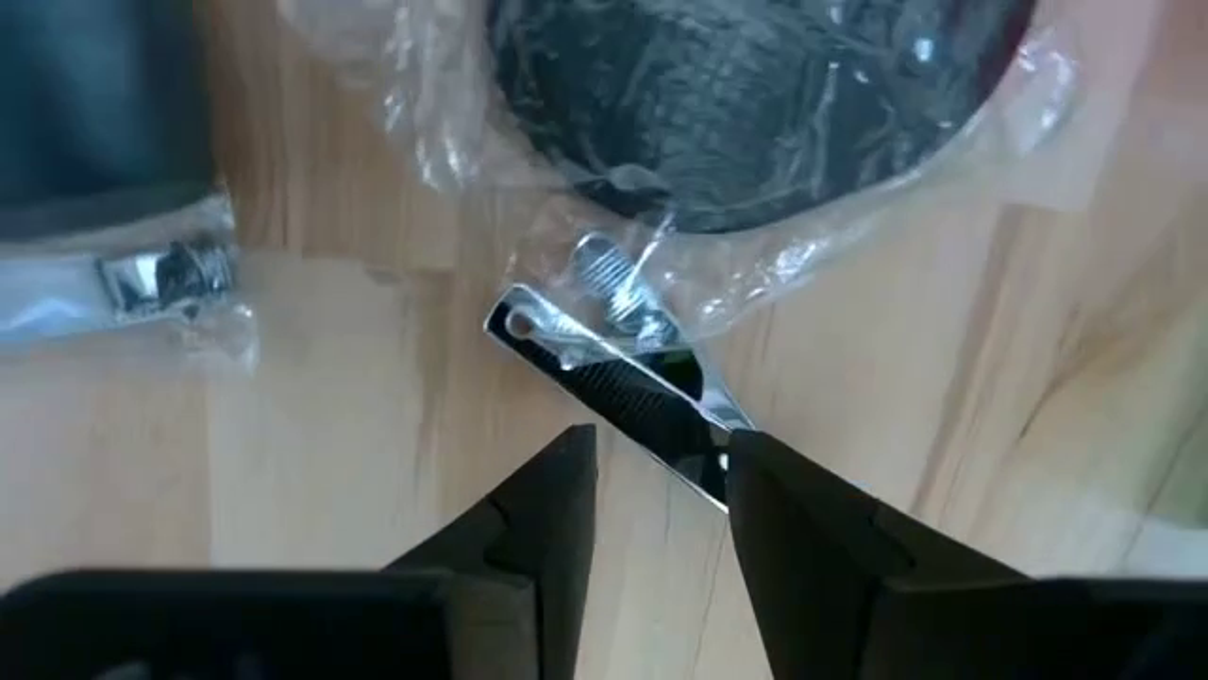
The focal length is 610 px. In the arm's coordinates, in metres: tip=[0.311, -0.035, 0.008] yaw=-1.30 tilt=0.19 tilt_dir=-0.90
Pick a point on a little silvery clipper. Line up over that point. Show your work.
Little silvery clipper: pixel (623, 378)
Where the gripper would land: (643, 407)
Error right in the image ≈ -0.004 m
Error up in the image ≈ 0.006 m
Image right, in the arm's axes = (cos(yaw), sin(yaw)) = (cos(-1.30), sin(-1.30)) = (0.267, -0.964)
Image up, in the arm's axes = (-sin(yaw), cos(yaw)) = (0.964, 0.267)
Move = error right · image right + error up · image up = -0.004 · (0.267, -0.964) + 0.006 · (0.964, 0.267) = (0.005, 0.005) m
New position = tip + move = (0.311, -0.035) + (0.005, 0.005) = (0.316, -0.030) m
Length of the move = √(0.005² + 0.005²) = 0.007 m
Lined up before moving (within 0.02 m)? 0.007 < 0.02, so yes
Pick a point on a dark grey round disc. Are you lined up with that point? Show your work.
Dark grey round disc: pixel (735, 76)
Where the gripper would land: (643, 407)
Error right in the image ≈ 0.013 m
Error up in the image ≈ 0.063 m
Image right, in the arm's axes = (cos(yaw), sin(yaw)) = (cos(-1.30), sin(-1.30)) = (0.267, -0.964)
Image up, in the arm's axes = (-sin(yaw), cos(yaw)) = (0.964, 0.267)
Move = error right · image right + error up · image up = 0.013 · (0.267, -0.964) + 0.063 · (0.964, 0.267) = (0.064, 0.004) m
New position = tip + move = (0.311, -0.035) + (0.064, 0.004) = (0.375, -0.031) m
Length of the move = √(0.064² + 0.004²) = 0.064 m
Lined up (within 0.02 m)? 0.064 ≥ 0.02, so no
